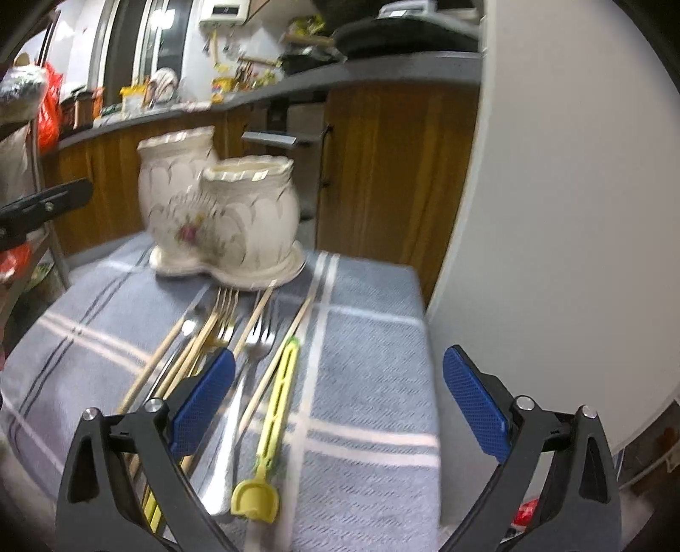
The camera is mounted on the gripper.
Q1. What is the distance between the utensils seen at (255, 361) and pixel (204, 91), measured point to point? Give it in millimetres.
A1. 2021 millimetres

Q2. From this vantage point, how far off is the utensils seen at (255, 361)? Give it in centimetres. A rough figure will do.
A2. 18 centimetres

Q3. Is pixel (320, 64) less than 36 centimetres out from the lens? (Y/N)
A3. N

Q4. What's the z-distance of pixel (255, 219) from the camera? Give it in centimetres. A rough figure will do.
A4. 20 centimetres

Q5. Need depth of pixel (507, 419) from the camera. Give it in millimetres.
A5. 61 millimetres

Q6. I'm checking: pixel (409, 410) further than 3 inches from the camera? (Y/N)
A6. Y

